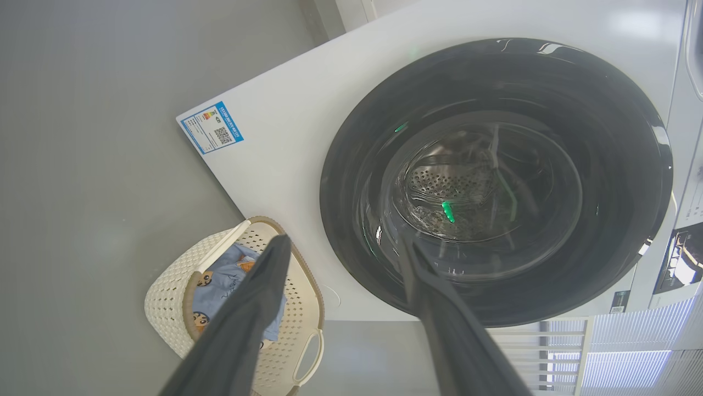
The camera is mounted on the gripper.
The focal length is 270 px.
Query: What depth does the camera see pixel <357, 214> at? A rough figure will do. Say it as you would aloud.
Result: Forty-four centimetres
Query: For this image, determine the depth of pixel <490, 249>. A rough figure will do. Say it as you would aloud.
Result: Forty-eight centimetres
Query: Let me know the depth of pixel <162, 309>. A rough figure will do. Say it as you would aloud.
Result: Thirty-four centimetres
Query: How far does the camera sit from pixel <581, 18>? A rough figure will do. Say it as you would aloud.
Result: Twenty-seven centimetres
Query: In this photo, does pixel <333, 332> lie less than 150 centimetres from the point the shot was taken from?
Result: Yes
